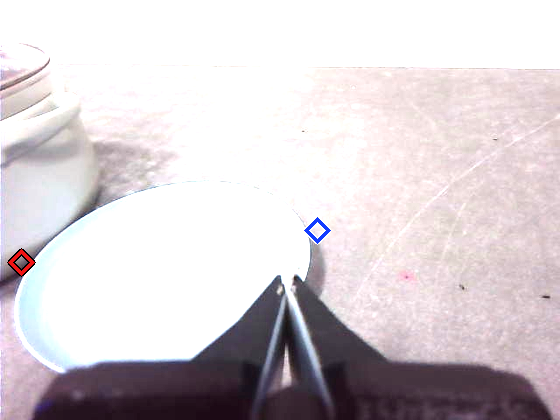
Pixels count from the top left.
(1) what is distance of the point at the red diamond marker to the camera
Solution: 293mm.
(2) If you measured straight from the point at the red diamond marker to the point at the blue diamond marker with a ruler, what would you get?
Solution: 228mm.
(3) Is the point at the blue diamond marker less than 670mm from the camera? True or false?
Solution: True.
